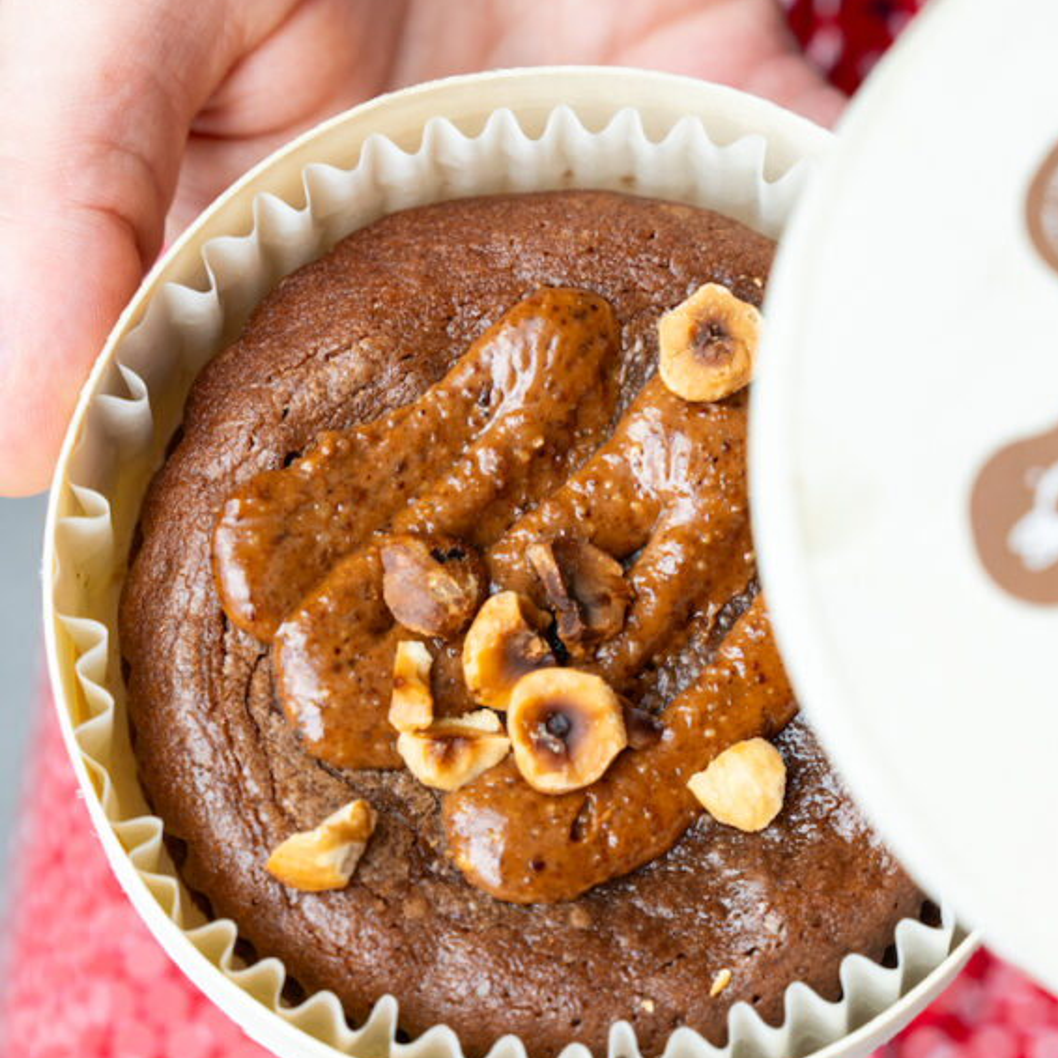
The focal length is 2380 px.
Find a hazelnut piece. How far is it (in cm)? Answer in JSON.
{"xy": [563, 728], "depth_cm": 25.3}
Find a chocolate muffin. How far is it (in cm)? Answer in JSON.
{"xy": [496, 636], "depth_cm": 25.4}
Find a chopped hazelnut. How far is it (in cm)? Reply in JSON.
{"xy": [709, 346], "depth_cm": 26.6}
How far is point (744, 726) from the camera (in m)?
0.26
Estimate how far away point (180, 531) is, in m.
0.27
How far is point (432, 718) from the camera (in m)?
0.26
